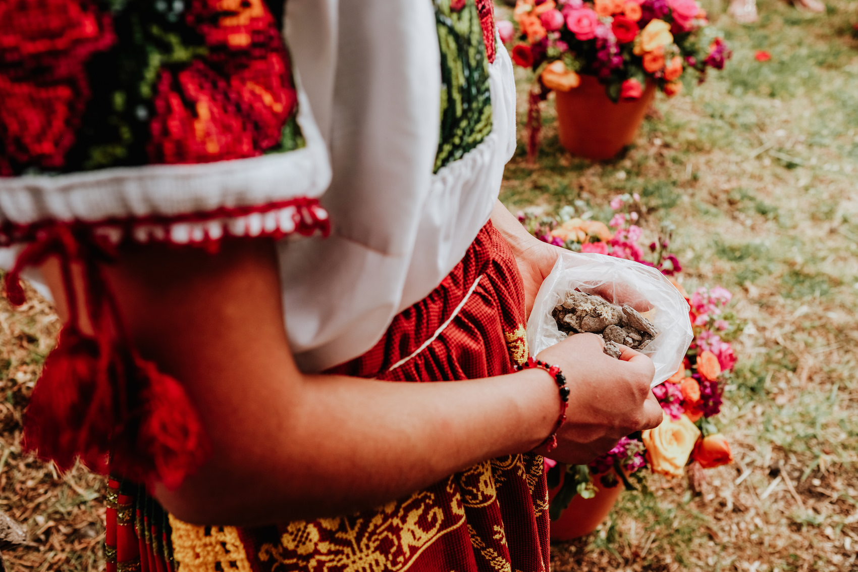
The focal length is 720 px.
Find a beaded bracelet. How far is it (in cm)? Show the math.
Pixel: (563, 397)
Edges: (544, 362), (556, 447)
Apparent size = sqrt((556 - 544)**2 + (447 - 362)**2) = 86 px
Real size ~ 6.3 cm
Depth = focal length * real size / apparent size = 720 * 6.3 / 86 = 52.7 cm
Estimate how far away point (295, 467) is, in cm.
40.8
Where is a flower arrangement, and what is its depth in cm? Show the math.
Pixel: (680, 389)
Edges: (626, 196), (670, 477)
Apparent size = sqrt((670 - 626)**2 + (477 - 196)**2) = 284 px
Real size ~ 43.2 cm
Depth = focal length * real size / apparent size = 720 * 43.2 / 284 = 109.5 cm
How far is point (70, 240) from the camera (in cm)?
34.8
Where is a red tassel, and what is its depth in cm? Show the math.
Pixel: (72, 405)
Edges: (68, 467), (75, 328)
Apparent size = sqrt((75 - 68)**2 + (467 - 328)**2) = 139 px
Real size ~ 7.5 cm
Depth = focal length * real size / apparent size = 720 * 7.5 / 139 = 38.8 cm
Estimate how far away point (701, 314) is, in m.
1.173
